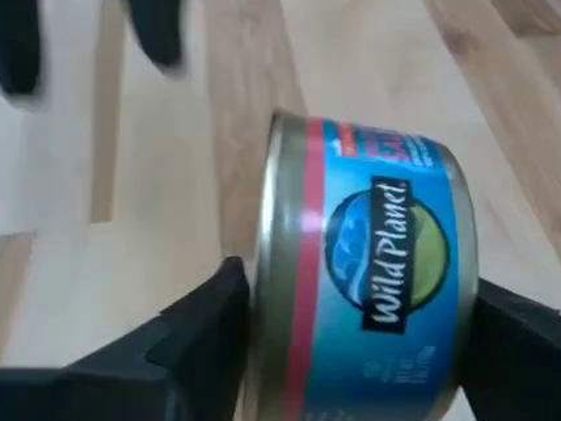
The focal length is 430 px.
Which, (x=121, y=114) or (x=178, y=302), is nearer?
(x=178, y=302)

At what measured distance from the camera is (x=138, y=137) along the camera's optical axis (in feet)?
0.661

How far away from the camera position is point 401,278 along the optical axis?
0.259ft

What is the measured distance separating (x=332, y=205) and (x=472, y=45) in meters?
0.203

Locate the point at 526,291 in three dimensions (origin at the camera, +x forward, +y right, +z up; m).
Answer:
(0.157, 0.095, -0.031)

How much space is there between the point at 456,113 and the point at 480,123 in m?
0.012

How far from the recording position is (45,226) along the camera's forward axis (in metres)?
0.178

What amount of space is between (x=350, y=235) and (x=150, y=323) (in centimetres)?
3.9

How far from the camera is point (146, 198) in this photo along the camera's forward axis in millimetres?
183

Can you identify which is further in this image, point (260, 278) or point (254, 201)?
point (254, 201)

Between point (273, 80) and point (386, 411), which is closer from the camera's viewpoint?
point (386, 411)

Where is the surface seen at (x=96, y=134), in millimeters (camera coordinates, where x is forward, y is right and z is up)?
(203, -86, 36)

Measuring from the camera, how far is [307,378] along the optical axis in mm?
81

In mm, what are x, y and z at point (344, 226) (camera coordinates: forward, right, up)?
(80, 12, -3)

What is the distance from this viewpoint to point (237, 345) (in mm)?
89

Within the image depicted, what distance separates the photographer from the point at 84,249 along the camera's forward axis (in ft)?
0.563

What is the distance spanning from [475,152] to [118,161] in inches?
6.44

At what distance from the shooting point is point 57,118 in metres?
0.209

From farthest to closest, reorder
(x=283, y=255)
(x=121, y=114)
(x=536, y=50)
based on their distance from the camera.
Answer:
(x=536, y=50)
(x=121, y=114)
(x=283, y=255)

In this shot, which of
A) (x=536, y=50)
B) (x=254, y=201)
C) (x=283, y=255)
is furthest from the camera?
(x=536, y=50)

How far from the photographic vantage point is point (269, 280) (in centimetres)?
7.9

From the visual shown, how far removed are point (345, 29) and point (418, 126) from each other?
8.0cm

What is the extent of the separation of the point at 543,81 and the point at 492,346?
19.9 cm
